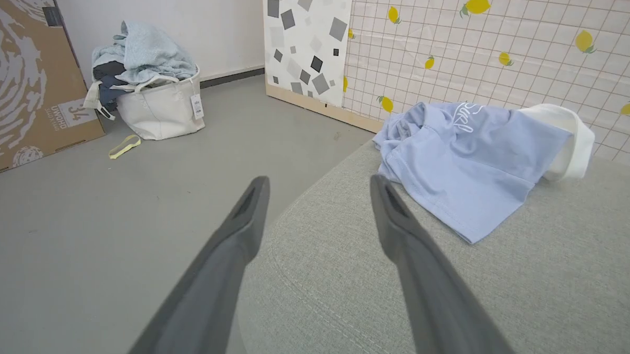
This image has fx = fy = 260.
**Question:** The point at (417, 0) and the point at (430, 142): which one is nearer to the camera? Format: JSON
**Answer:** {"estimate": "point at (430, 142)"}

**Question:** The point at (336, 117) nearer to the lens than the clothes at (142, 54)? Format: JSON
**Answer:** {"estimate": false}

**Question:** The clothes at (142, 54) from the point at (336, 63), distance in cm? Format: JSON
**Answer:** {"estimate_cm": 75.7}

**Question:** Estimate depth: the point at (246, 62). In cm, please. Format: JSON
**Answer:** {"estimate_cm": 171.8}

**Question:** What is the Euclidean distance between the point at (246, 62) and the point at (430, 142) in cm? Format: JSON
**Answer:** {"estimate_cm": 168.7}

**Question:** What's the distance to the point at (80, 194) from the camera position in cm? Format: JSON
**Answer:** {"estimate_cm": 81.0}

